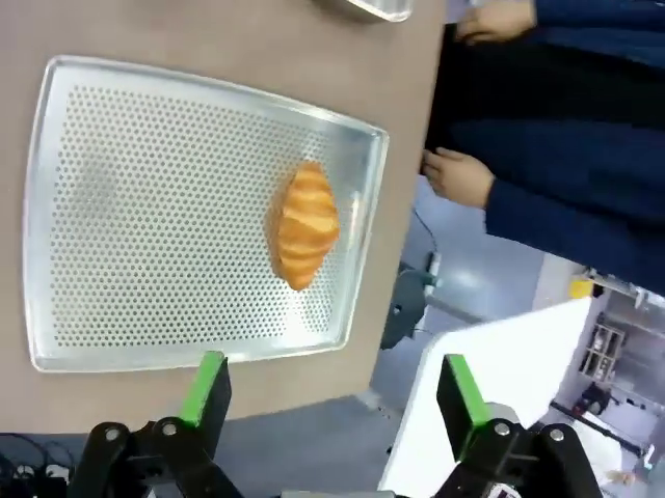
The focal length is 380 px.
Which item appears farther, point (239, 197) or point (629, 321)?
point (629, 321)

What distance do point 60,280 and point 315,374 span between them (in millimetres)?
358

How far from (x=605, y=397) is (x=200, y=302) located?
7418 mm

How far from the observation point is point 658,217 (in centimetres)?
38.4

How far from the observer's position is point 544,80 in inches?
18.39

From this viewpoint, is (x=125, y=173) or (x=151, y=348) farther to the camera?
(x=151, y=348)

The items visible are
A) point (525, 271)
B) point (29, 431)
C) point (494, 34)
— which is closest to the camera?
point (29, 431)

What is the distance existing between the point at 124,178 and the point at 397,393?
2.125 m

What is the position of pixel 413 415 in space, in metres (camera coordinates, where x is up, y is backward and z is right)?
(-0.324, -0.709, 0.162)

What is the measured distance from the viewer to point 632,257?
42.8cm

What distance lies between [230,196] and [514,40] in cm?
51.0

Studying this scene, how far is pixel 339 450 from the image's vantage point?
6.606 feet

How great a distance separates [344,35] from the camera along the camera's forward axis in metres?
0.408

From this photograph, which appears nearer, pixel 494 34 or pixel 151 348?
pixel 151 348

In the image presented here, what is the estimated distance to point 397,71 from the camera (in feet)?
1.534

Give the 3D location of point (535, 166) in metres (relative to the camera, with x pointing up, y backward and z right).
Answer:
(0.141, -0.524, 0.318)

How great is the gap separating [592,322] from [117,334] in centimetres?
607.1

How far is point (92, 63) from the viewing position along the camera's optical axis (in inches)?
10.18

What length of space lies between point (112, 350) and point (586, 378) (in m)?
7.574

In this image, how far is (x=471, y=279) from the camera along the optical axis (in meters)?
2.315

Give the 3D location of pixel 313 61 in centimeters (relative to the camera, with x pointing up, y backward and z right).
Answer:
(22.5, -39.7, -2.3)

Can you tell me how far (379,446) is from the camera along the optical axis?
223.6cm

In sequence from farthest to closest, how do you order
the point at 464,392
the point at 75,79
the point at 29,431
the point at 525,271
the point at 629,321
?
the point at 629,321, the point at 525,271, the point at 29,431, the point at 75,79, the point at 464,392
